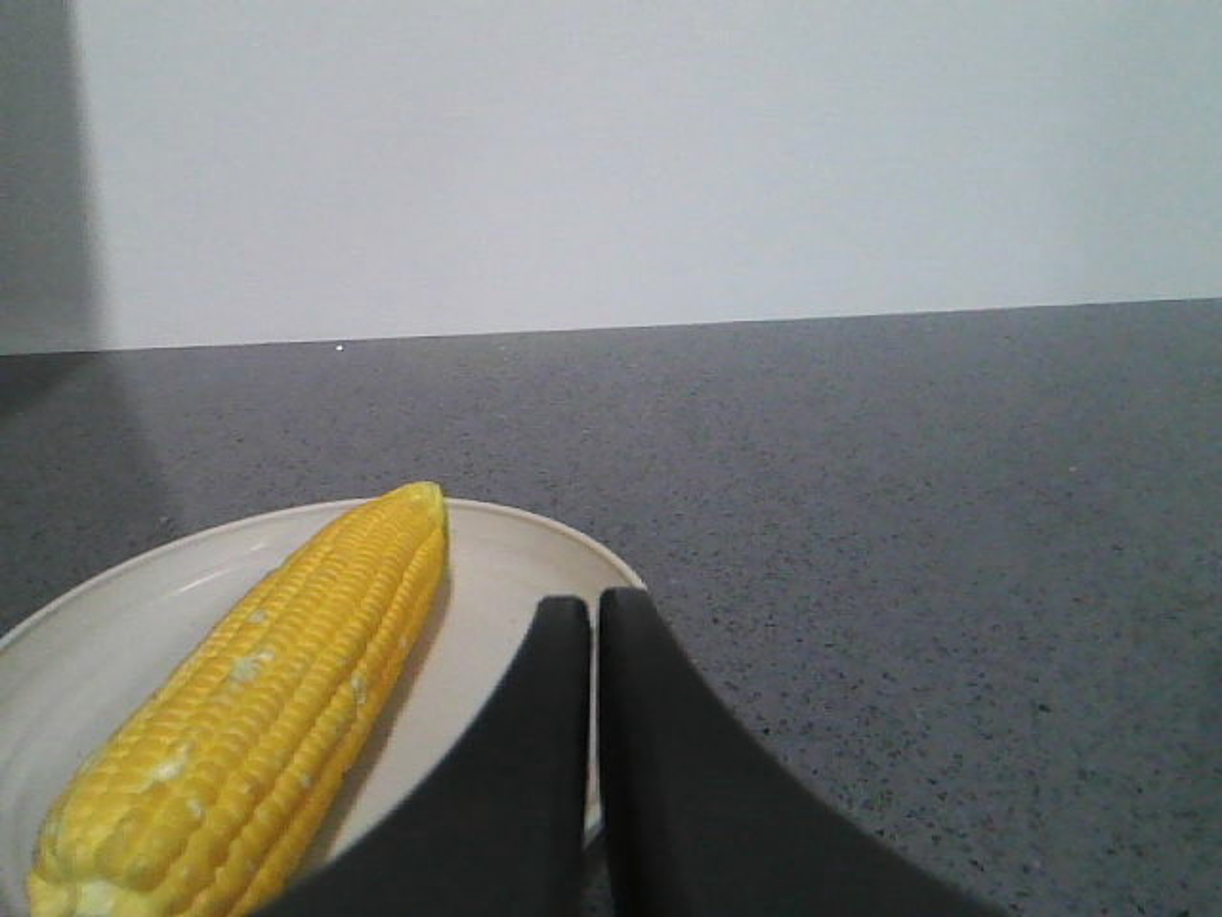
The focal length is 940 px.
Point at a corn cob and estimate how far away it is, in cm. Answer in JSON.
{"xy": [193, 812], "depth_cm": 19.5}
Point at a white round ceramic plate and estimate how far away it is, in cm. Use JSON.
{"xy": [83, 663], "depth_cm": 28.4}
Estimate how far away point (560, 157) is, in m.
0.603
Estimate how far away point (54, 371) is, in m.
0.574
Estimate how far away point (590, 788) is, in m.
0.169
